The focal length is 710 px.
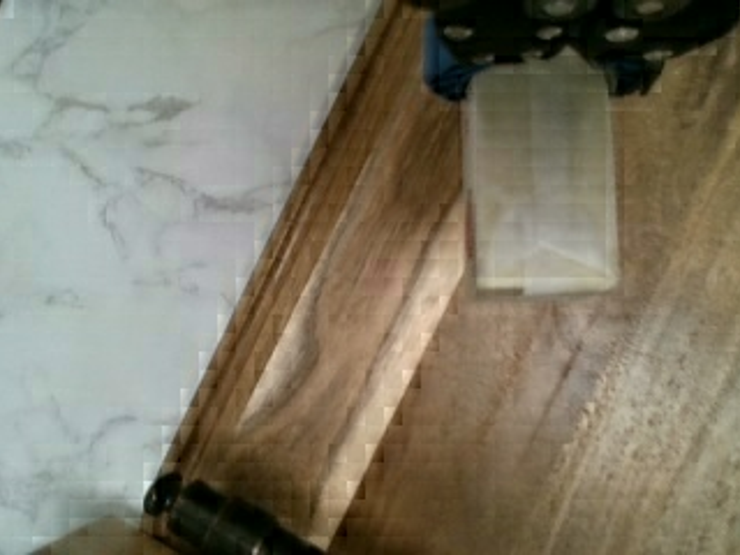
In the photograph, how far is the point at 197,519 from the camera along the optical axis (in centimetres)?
26.9

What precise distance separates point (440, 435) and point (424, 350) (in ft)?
0.13

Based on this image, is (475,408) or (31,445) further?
(31,445)

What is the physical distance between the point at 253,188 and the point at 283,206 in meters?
0.02

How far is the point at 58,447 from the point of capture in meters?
0.38

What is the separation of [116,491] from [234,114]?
0.20 meters

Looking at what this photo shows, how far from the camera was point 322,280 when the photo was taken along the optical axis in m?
0.34

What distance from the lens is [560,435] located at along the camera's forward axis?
0.31 metres

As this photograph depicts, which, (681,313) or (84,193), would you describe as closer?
(681,313)

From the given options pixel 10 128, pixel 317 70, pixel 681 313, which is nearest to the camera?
pixel 681 313

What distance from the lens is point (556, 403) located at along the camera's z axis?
1.030 feet

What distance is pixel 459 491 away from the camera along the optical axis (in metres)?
0.32

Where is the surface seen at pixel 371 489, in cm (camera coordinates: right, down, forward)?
(0.1, 9.8, 33.1)

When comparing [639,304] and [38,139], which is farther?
[38,139]

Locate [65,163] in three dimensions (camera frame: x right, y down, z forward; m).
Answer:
(-0.163, -0.061, 0.386)

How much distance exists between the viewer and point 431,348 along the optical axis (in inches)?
12.85

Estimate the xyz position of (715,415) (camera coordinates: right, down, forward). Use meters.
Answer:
(0.146, 0.058, 0.299)

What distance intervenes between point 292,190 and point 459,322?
0.330 ft

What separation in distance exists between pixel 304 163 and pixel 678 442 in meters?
0.21

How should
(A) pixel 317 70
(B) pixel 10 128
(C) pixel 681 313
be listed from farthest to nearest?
1. (B) pixel 10 128
2. (A) pixel 317 70
3. (C) pixel 681 313

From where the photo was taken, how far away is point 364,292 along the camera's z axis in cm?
33.3

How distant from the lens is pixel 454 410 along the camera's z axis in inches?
12.74

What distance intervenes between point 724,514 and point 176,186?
0.978ft
